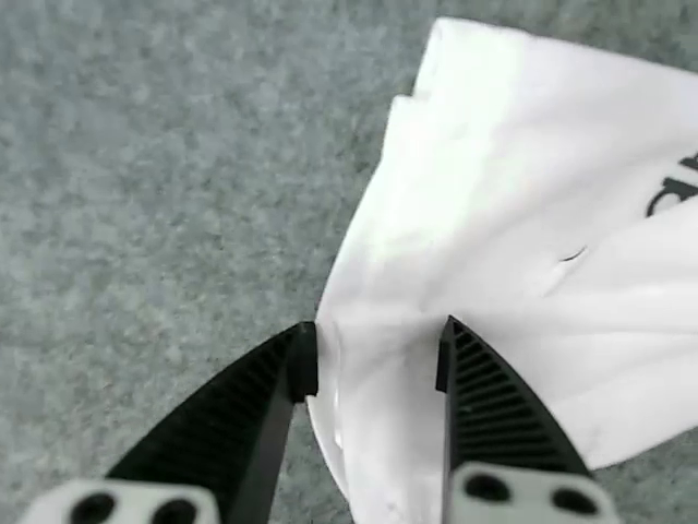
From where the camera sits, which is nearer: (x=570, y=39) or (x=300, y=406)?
(x=570, y=39)

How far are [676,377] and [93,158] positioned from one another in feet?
0.510

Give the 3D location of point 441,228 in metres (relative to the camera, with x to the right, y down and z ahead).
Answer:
(0.026, -0.007, 0.121)

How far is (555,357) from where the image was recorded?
12.9 centimetres

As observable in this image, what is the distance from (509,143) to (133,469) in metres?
0.100

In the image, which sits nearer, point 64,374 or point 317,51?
point 317,51

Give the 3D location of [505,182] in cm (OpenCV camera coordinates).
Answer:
(4.0, -1.7, 11.7)

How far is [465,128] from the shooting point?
11.4cm

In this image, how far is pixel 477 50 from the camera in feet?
0.362

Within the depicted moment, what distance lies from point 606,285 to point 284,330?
0.083 m

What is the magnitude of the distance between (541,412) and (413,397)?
47 mm

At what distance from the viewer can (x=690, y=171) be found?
11.5 centimetres

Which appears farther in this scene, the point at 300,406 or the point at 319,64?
the point at 300,406

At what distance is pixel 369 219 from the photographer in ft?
0.402

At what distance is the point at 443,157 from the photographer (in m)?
0.116

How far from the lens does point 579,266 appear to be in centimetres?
12.2

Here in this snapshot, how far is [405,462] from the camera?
0.139 meters

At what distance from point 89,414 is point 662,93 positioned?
0.545ft

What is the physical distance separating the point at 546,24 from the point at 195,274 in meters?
0.102

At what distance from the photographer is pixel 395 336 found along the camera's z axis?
0.426 feet

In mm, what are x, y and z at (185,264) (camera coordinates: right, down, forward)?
(-39, 2, 128)
